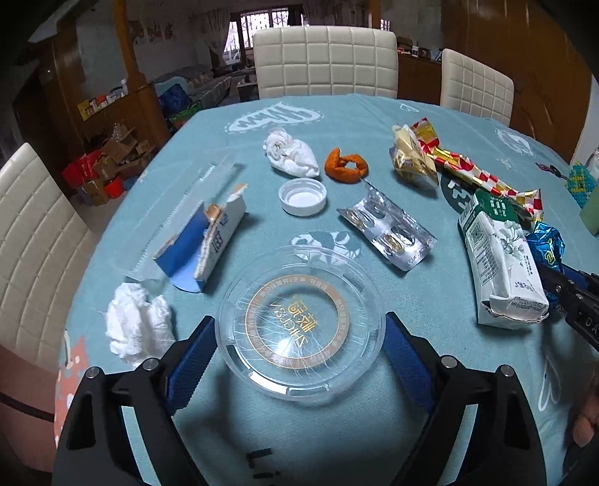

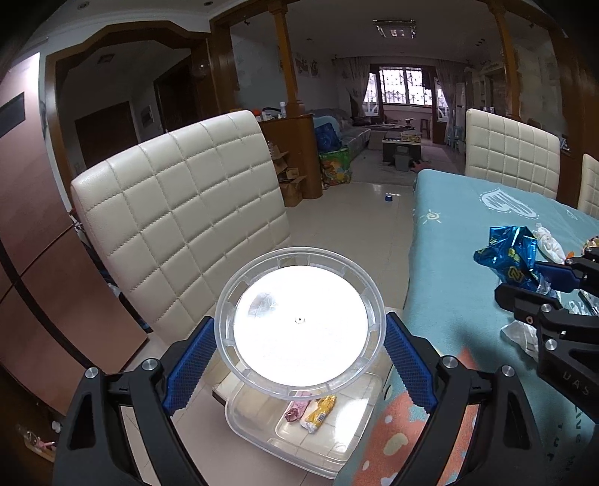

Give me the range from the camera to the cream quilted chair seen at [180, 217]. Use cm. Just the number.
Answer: 33.5
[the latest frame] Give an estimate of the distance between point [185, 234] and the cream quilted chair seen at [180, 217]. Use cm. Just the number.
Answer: 3.0
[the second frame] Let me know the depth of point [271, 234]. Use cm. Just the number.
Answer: 52.4
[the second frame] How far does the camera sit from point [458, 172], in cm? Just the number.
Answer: 269.4
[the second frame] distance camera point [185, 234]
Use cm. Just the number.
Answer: 34.7
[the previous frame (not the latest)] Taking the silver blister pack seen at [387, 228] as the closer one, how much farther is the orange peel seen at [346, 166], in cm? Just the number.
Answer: 5.8
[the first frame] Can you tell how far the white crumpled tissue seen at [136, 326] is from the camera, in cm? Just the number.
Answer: 9.9
